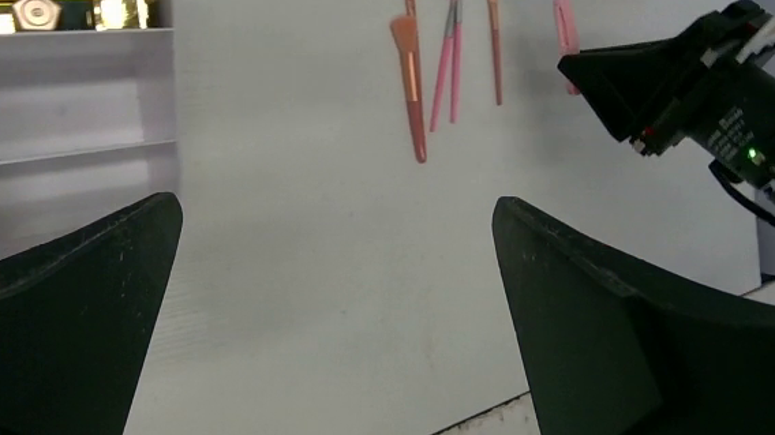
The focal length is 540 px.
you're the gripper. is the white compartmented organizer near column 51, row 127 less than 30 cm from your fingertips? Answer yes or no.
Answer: yes
